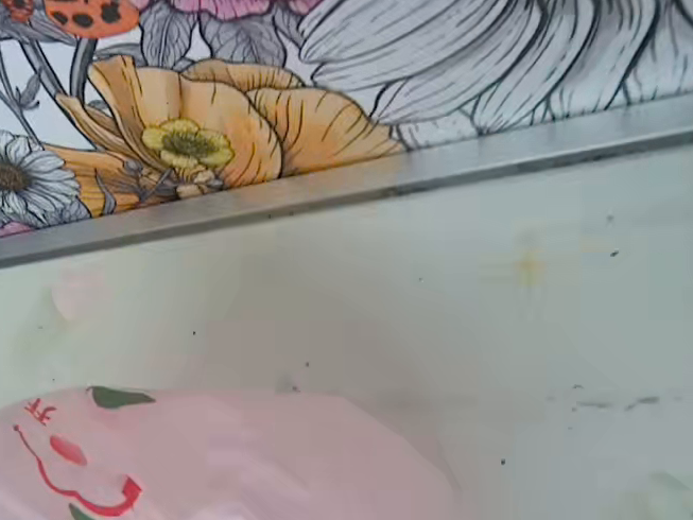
Pixel column 565, row 427 sits 396 millimeters from the camera.
Pixel column 250, row 353 sits 472 millimeters from the camera.
Pixel column 92, row 293 sits 542 millimeters from the camera.
Pixel column 645, row 297 sits 412 millimeters from the camera.
Pixel column 255, row 64 sits 442 millimeters from the camera.
Pixel column 273, row 359 sits 465 millimeters from the camera.
